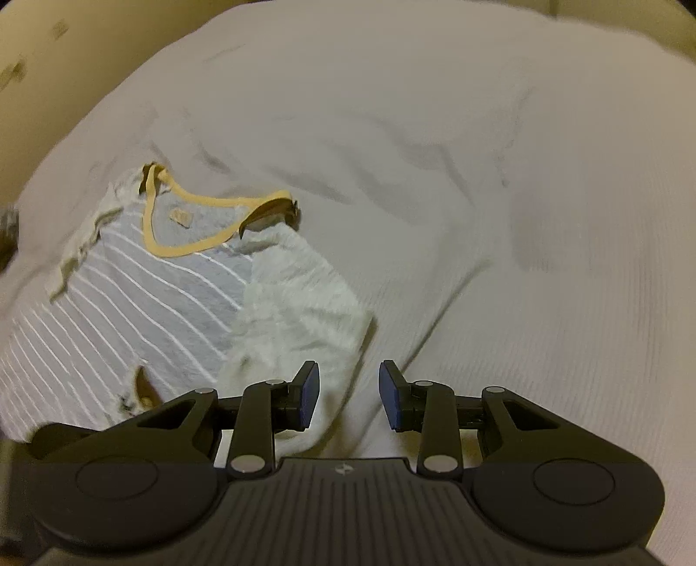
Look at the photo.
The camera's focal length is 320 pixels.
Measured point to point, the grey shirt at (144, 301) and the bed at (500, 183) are 349 mm apart.
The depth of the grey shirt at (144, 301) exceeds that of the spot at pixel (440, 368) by 98 mm.
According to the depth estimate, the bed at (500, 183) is 233 mm from the camera.
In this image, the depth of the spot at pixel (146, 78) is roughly 606 mm.
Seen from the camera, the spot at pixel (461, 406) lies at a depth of 90 mm.
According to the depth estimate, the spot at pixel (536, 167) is 225 mm from the camera.
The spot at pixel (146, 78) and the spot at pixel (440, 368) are 961 mm apart.
